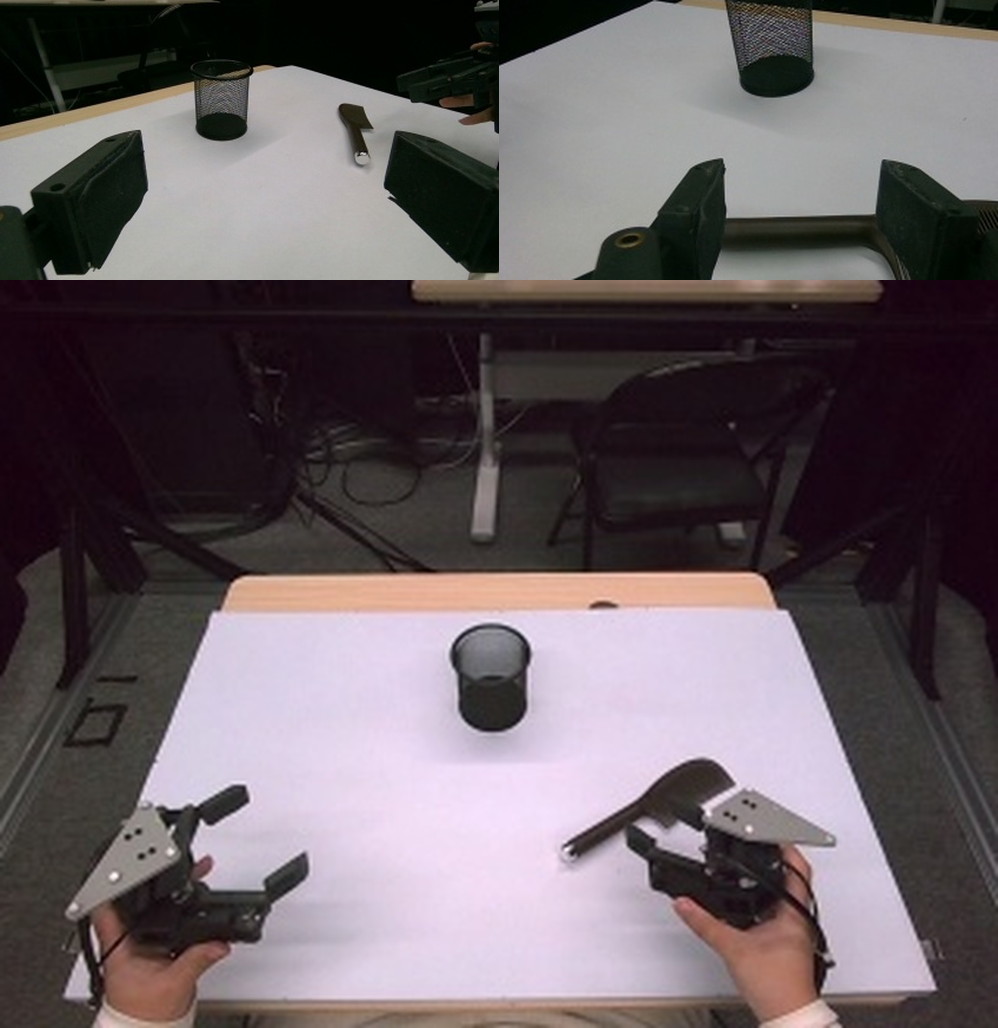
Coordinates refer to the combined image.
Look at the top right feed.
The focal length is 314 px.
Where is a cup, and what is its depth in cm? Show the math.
Pixel: (772, 45)
Edges: (733, 45), (811, 43)
Span in the image = √((811 − 733)² + (45 − 43)²) = 78 px
Real span ≈ 7.5 cm
Distance = focal length × real span / span in the image = 314 × 7.5 / 78 = 30.2 cm
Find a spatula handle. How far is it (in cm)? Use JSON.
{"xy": [794, 230], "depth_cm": 18.6}
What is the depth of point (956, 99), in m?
0.290
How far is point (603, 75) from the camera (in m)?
0.397
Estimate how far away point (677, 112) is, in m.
0.320
